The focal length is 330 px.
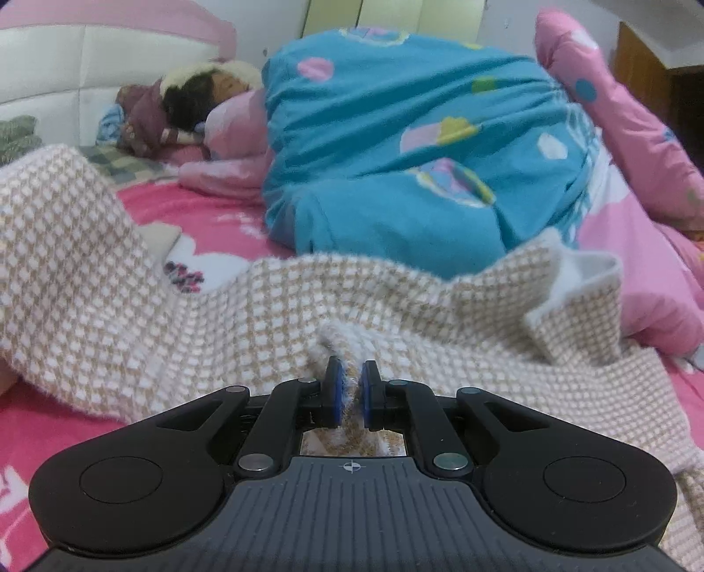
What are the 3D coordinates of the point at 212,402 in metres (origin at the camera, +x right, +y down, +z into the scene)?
(-0.040, 0.032, 0.085)

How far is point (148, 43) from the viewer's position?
0.619 metres

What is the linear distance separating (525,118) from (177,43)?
103.1cm

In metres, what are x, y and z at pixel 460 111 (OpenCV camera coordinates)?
(0.161, -0.268, 0.422)

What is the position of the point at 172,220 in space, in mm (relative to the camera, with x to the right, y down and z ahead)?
(-260, -102, 419)

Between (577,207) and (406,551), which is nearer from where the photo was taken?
(406,551)

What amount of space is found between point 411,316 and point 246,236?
0.257 m

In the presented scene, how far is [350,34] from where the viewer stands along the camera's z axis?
0.445 metres

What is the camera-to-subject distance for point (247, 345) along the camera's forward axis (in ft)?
0.731

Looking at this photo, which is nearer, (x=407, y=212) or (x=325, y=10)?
(x=407, y=212)

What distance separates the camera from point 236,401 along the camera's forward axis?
0.087 meters

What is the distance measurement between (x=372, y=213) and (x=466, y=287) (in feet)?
0.348

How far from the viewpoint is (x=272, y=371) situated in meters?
0.216

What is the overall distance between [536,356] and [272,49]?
1.707 m

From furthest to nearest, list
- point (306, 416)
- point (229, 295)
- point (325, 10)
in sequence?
point (325, 10)
point (229, 295)
point (306, 416)

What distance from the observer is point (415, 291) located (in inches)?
11.27

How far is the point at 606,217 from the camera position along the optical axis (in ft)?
1.191

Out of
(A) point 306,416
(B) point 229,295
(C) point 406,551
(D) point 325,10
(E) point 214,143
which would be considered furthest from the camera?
(D) point 325,10

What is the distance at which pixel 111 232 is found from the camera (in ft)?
0.670

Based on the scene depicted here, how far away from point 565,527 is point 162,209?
0.528 m

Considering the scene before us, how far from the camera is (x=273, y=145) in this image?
1.401ft

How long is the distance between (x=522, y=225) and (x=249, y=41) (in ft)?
4.773

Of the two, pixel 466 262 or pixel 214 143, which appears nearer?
pixel 466 262
